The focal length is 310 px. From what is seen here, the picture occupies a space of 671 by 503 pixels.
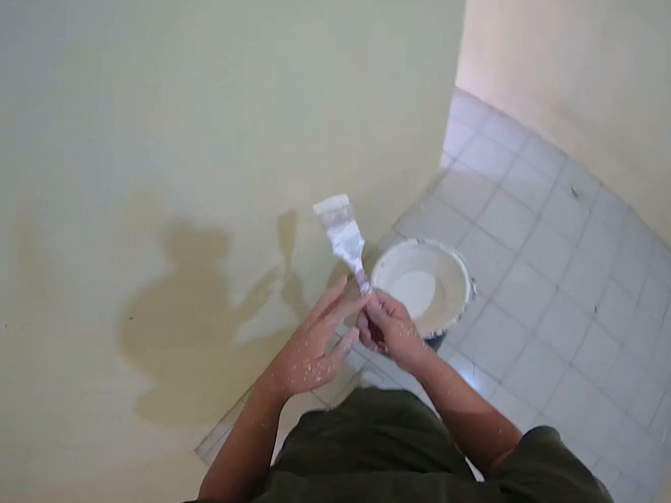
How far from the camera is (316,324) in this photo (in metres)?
0.390

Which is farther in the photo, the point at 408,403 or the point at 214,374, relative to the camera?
the point at 214,374

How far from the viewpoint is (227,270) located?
0.724 m

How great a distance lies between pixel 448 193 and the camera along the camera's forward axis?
1.685 m

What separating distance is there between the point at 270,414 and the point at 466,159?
178.0cm

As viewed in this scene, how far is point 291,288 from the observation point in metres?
1.102

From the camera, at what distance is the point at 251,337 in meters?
0.997

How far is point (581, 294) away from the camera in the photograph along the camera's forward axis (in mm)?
1272

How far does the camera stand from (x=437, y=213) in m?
1.656

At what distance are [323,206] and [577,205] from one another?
5.861ft

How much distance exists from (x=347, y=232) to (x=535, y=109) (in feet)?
6.262

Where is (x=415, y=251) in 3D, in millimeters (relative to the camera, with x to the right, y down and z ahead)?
(247, 0, 940)

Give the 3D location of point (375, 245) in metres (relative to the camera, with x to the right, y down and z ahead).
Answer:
(0.202, -0.030, 1.583)

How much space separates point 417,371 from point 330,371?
0.451 ft

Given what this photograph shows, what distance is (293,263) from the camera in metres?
1.021

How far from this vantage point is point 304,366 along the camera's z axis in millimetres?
362

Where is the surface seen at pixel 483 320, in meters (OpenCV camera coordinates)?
(0.748, 0.351, 1.428)

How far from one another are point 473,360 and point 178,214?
139.8 centimetres

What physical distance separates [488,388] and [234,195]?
1405mm
